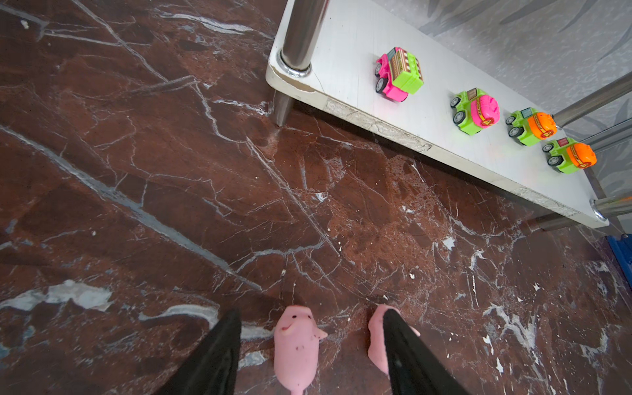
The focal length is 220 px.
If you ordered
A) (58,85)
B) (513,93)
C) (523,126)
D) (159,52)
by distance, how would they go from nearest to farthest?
1. (58,85)
2. (159,52)
3. (523,126)
4. (513,93)

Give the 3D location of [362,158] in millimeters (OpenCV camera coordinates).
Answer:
(58, -43, 270)

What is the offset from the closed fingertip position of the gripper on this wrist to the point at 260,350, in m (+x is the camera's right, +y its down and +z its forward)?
(-0.039, 0.052, 0.065)

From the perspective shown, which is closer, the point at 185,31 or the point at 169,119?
the point at 169,119

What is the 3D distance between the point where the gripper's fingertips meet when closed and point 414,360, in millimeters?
42

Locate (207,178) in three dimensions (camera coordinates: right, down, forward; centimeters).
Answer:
(-9.2, -1.4, 19.1)

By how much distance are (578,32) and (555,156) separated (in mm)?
313

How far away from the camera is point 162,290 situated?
151 millimetres

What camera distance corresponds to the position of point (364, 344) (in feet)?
0.62

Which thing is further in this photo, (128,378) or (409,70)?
(409,70)

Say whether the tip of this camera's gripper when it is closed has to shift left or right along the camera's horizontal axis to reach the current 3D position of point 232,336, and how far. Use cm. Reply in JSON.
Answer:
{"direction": "left", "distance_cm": 3.1}

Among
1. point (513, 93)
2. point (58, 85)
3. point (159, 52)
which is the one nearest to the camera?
point (58, 85)

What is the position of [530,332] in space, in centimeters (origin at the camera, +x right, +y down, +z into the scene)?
(26.1, 15.4, 26.8)

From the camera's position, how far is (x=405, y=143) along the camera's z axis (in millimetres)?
225

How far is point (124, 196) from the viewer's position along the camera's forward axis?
163mm

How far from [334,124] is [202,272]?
0.20m

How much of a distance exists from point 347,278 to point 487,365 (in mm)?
174

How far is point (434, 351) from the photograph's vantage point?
0.691 feet

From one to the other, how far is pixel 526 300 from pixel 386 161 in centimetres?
24.8

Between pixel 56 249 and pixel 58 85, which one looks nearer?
pixel 56 249

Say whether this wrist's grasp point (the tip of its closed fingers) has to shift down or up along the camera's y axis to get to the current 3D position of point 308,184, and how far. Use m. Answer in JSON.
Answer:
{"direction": "up", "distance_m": 0.062}

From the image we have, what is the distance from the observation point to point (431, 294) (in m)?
0.23

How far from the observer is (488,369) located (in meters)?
0.23

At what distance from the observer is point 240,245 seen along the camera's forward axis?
0.18 m

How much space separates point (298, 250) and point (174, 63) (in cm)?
21.1

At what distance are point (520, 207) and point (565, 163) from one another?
0.09 m

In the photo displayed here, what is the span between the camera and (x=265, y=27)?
0.29 metres
